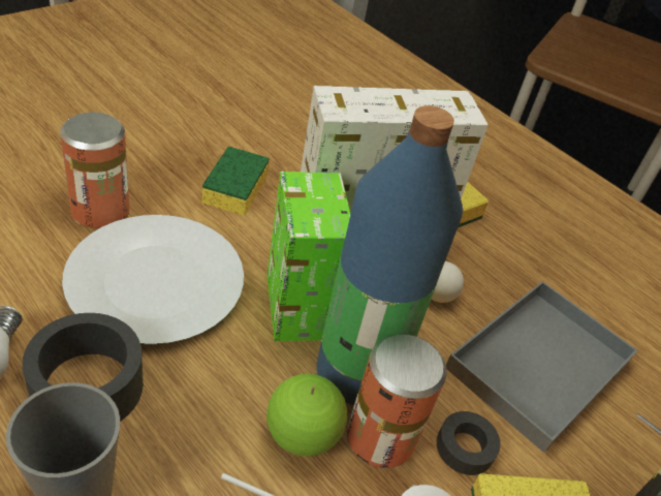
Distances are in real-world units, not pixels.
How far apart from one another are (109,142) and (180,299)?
18.1cm

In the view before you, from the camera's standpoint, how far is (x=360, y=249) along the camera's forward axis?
57.0cm

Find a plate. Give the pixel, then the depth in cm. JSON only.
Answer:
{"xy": [155, 276], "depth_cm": 77.2}

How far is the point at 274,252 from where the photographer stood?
74.2 centimetres

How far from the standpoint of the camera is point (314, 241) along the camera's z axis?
2.105 feet

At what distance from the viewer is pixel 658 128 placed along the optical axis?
259.5cm

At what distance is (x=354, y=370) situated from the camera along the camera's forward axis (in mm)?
660

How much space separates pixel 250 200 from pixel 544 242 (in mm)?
385

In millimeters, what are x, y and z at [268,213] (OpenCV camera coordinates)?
(-78, -43, 880)

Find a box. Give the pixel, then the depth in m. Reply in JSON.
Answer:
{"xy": [305, 252], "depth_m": 0.650}

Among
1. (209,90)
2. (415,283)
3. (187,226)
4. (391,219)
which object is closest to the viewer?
(391,219)

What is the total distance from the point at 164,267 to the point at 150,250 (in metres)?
0.03

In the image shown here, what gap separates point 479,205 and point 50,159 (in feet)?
1.80

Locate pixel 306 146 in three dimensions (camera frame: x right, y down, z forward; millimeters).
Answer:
(-26, -109, 754)

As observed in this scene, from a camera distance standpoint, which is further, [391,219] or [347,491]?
[347,491]

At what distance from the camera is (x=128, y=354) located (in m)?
0.64

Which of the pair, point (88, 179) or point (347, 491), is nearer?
point (347, 491)

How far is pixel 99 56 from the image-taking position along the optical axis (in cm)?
107.8

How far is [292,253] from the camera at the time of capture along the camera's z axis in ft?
2.13

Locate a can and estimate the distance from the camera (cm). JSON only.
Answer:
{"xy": [95, 168], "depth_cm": 75.0}
